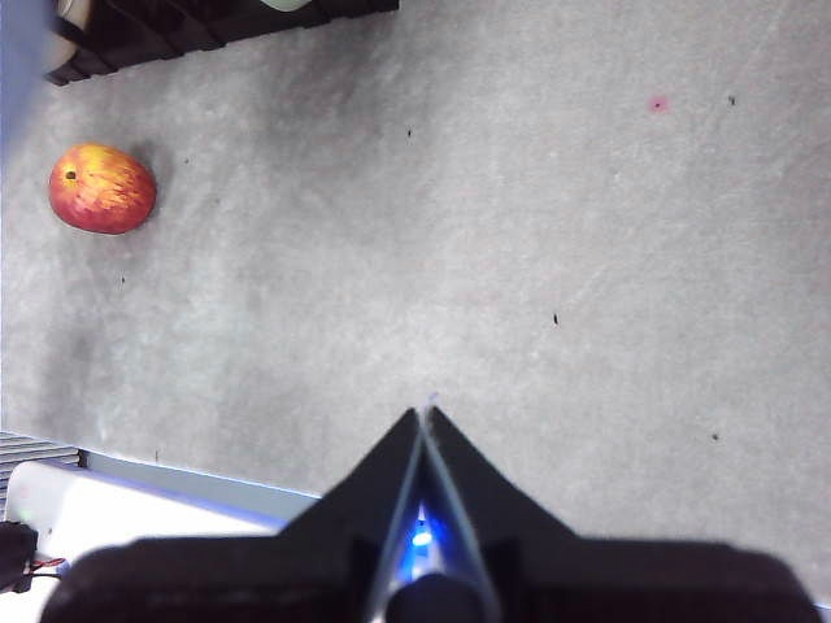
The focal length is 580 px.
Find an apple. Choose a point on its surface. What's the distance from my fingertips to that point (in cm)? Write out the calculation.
Where the fingertips would meet: pixel (425, 422), depth ≈ 13.4 cm
Apple: pixel (103, 191), depth ≈ 46.5 cm
Ahead = object depth - fingertip depth = 46.5 - 13.4 = 33.1 cm
Right of the fingertips ≈ -25.5 cm
Down from the fingertips ≈ -12.0 cm
Distance = √(ahead² + right² + down²) = √(33.1² + (-25.5)² + (-12.0)²) = 43.5 cm
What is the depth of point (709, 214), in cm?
31.7
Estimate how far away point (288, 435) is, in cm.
42.9
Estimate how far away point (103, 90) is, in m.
0.56
